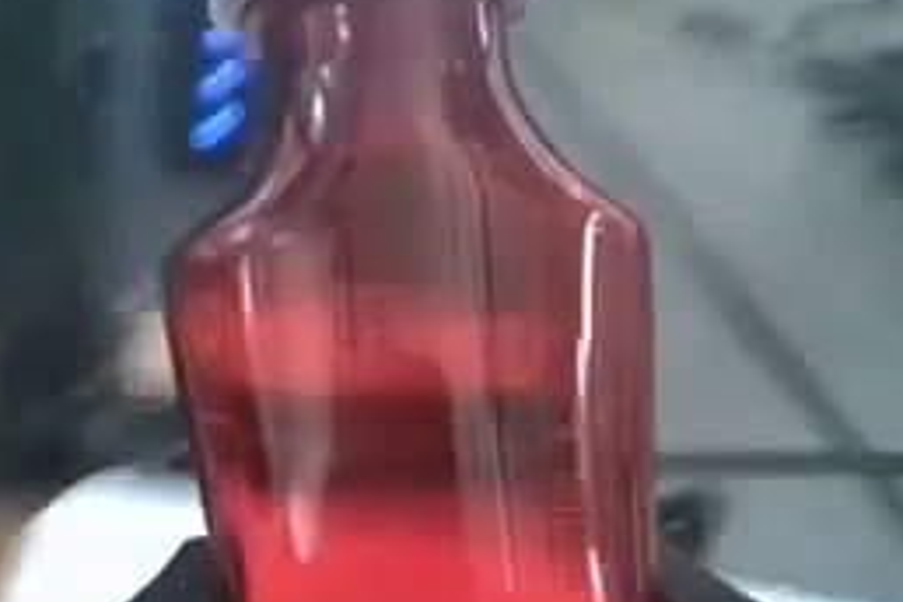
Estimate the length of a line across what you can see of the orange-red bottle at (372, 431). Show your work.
Actual size: about 3.7 cm
Endpoints: (197, 440), (648, 418)
Size in pixels = sqrt((648 - 197)^2 + (440 - 418)^2) = 452 px
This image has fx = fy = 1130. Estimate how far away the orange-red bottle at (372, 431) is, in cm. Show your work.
Depth = focal length * actual size / size in pixels = 1130 * 3.7 / 452 = 9.2 cm
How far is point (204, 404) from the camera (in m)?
0.094
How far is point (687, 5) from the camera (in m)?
3.818
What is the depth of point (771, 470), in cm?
213.2
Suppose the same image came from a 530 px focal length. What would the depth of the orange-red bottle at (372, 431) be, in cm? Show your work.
Depth = focal length * actual size / size in pixels = 530 * 3.7 / 452 = 4.3 cm
